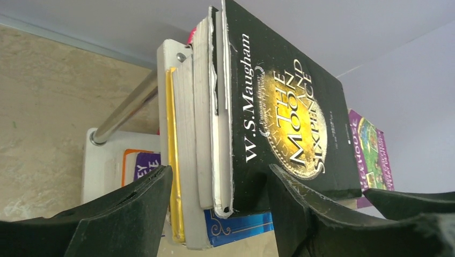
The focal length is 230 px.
**Please report the left/right offset of the black Maugham book from the gripper.**
Right: 5.7 centimeters

**How far forward until the jaws are level with the black Maugham book?**
4.4 centimeters

